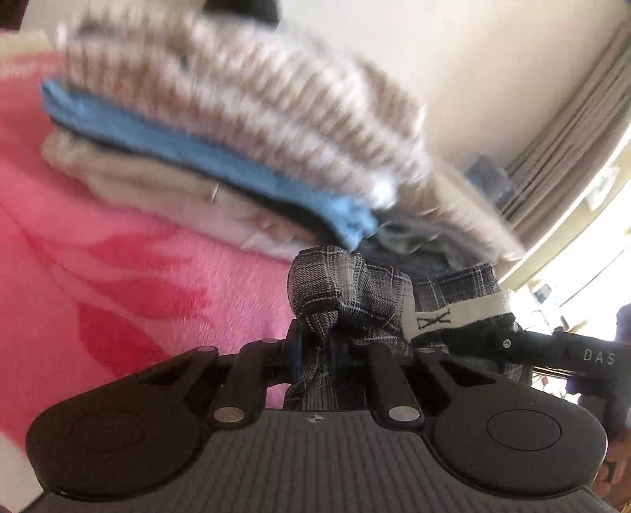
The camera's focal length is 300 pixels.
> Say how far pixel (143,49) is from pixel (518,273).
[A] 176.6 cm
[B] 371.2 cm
[A]
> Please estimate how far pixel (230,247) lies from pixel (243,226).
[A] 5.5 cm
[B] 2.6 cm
[B]
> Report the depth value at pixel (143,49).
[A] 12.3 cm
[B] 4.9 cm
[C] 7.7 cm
[A]
